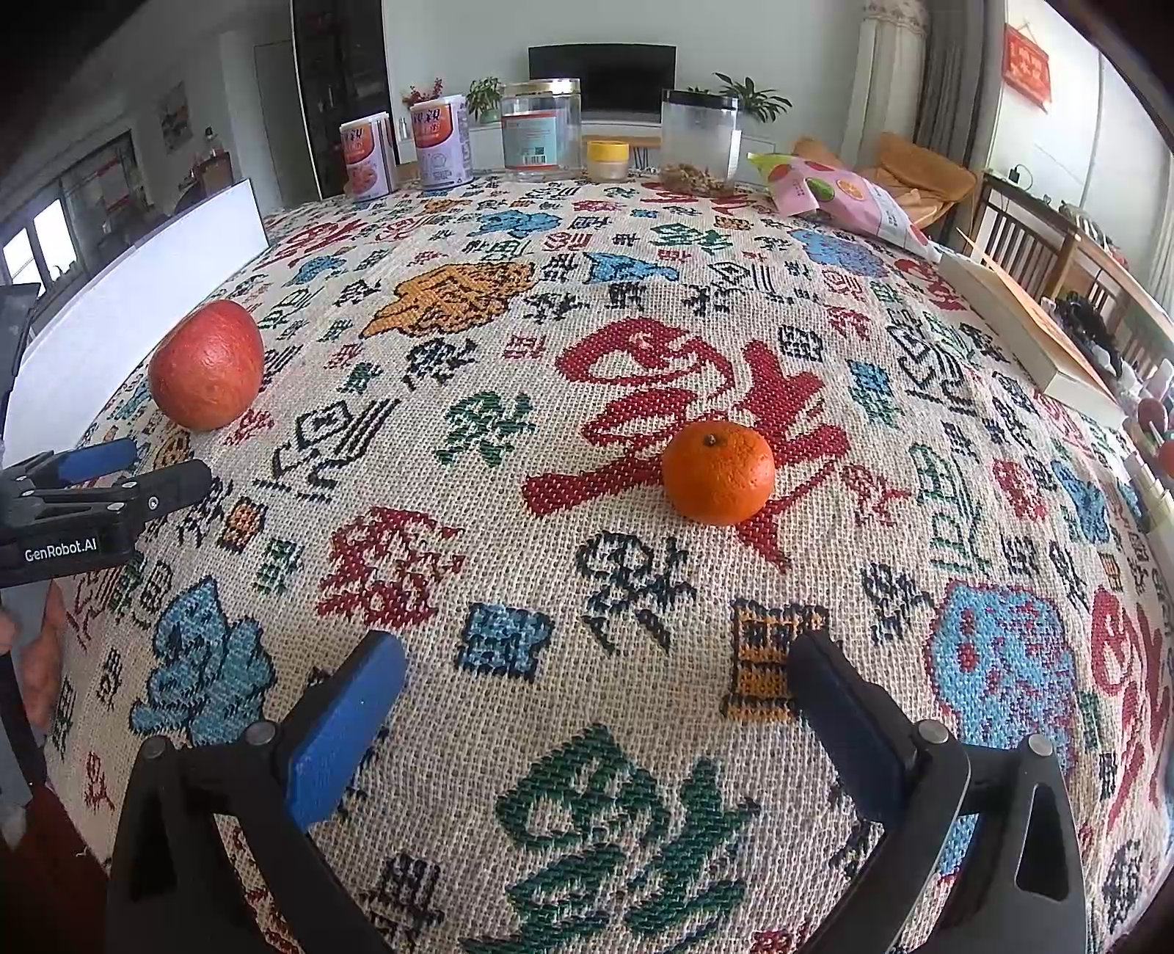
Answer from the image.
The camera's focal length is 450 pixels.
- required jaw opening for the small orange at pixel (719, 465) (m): 0.03
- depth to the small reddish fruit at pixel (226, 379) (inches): 6
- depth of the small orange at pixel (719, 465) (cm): 12
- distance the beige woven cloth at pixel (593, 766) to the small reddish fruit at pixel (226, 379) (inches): 8
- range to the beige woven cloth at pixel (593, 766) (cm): 9
